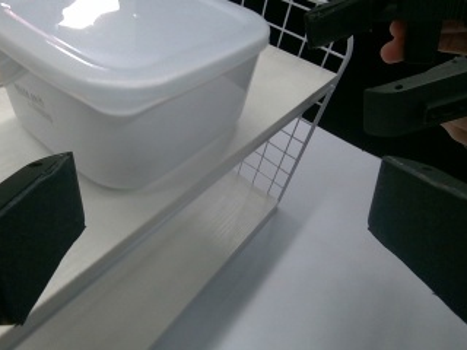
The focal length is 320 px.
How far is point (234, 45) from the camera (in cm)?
15.0
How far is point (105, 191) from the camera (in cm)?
15.7
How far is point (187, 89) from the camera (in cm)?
13.1
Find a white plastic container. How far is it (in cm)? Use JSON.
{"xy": [127, 72], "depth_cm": 11.7}
